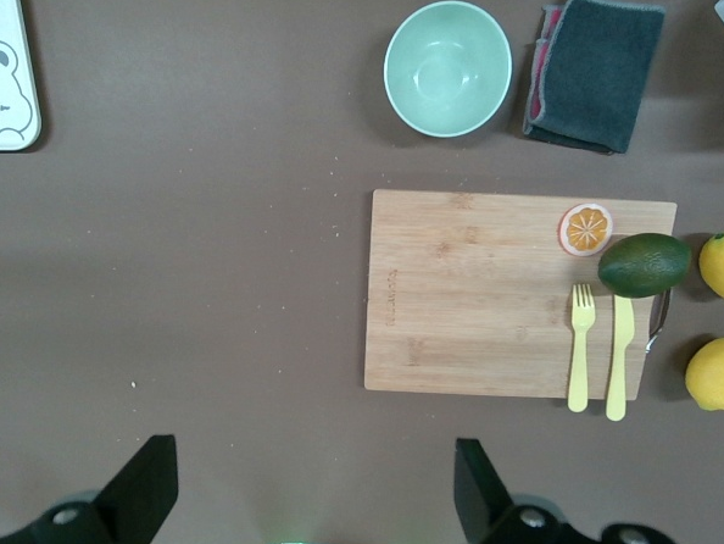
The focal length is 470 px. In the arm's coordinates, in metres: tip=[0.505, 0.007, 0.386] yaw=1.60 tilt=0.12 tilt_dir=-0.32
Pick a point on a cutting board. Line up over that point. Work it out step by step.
Cutting board: pixel (472, 278)
Going straight down, the gripper lands at: (352, 253)
Offset right in the picture ≈ 0.135 m
Offset up in the picture ≈ -0.026 m
Picture right, in the arm's axes = (cos(yaw), sin(yaw)) = (cos(1.60), sin(1.60)) = (-0.029, 1.000)
Picture up, in the arm's axes = (-sin(yaw), cos(yaw)) = (-1.000, -0.029)
Move = offset right * picture right + offset up * picture up = 0.135 * (-0.029, 1.000) + (-0.026) * (-1.000, -0.029) = (0.022, 0.136) m
Target = tip + move = (0.505, 0.007) + (0.022, 0.136) = (0.527, 0.143) m
Distance to move = sqrt(0.022^2 + 0.136^2) = 0.138 m
Lined up already (within 0.02 m)? 0.138 >= 0.02, so no
